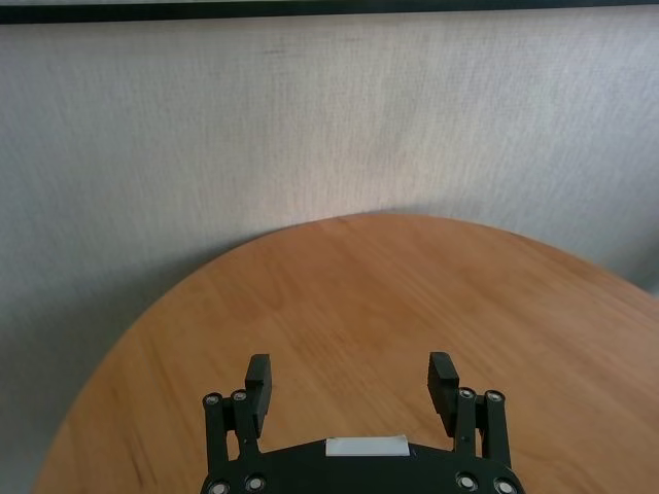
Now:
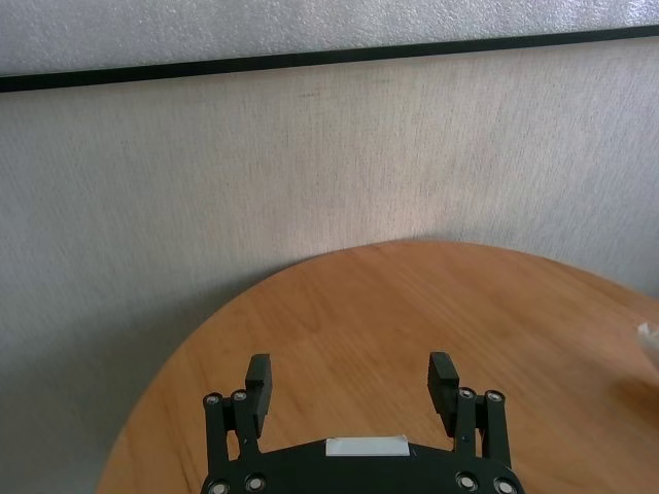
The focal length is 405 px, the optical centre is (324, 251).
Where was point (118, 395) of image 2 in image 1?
[67, 378]
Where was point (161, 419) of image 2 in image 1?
[109, 406]
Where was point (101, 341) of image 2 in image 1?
[44, 321]
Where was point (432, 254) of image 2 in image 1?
[400, 228]
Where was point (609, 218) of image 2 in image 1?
[571, 194]
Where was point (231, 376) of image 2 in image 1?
[187, 357]
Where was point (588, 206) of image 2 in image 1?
[553, 181]
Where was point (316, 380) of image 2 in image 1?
[279, 360]
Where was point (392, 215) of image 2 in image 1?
[360, 187]
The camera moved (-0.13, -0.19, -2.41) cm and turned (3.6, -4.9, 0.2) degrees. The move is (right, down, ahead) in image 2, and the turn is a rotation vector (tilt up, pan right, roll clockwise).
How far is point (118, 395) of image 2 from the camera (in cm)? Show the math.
Match in image 1: (67, 378)
Lens distortion: small
With the camera's turn undone = (67, 378) rotated by (-3.6, 4.9, -0.2) degrees = (109, 400)
Disparity in x = 109 - 118 = -9 px, too small to triangulate
Estimated depth ≈ 57.5 cm
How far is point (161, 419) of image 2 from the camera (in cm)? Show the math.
Match in image 1: (109, 406)
Lens distortion: small
With the camera's turn undone = (109, 406) rotated by (-3.6, 4.9, -0.2) degrees = (147, 430)
Disparity in x = 147 - 161 = -14 px
Pixels from centre = 147 - 324 = -177 px
Depth = (focal length * move right - pixels from centre * move ahead) / disparity = (405 * (-0.13) - (-177) * (-2.41)) / (-14) = (-52.65 - 426.57) / (-14) = -479.22 / (-14) = 34.2 cm
